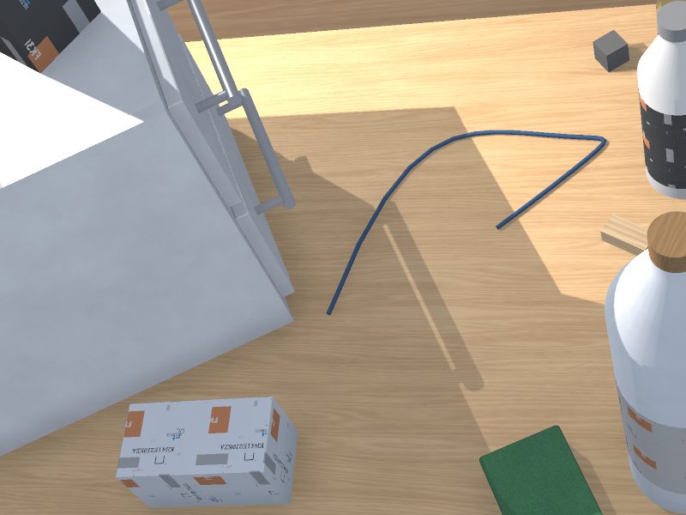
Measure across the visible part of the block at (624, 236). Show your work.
Real span ~ 2.4 cm
Endpoints: (620, 248), (631, 222)
Span in pixels = sqrt((631 - 620)**2 + (248 - 222)**2) = 28 px
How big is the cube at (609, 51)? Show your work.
Real span ~ 3.3 cm
Endpoints: (596, 59), (626, 42)
Span in pixels = sqrt((626 - 596)**2 + (59 - 42)**2) = 34 px
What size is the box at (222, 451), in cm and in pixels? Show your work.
Real span ~ 14.3 cm
Endpoints: (120, 454), (295, 449)
Span in pixels = sqrt((295 - 120)**2 + (454 - 449)**2) = 175 px
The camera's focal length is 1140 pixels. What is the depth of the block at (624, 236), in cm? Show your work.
Distance = focal length * real span / span in pixels = 1140 * 2.4 / 28 = 97.7 cm
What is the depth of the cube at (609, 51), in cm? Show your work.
Distance = focal length * real span / span in pixels = 1140 * 3.3 / 34 = 110.6 cm
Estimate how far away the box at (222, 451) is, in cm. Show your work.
Distance = focal length * real span / span in pixels = 1140 * 14.3 / 175 = 93.2 cm
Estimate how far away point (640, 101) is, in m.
0.93
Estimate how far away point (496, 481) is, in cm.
87.3
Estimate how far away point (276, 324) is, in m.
1.03
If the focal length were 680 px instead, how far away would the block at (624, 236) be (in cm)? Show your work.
Distance = focal length * real span / span in pixels = 680 * 2.4 / 28 = 58.3 cm
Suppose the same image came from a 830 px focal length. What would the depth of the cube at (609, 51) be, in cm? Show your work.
Distance = focal length * real span / span in pixels = 830 * 3.3 / 34 = 80.6 cm
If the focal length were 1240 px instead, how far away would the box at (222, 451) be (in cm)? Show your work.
Distance = focal length * real span / span in pixels = 1240 * 14.3 / 175 = 101.3 cm
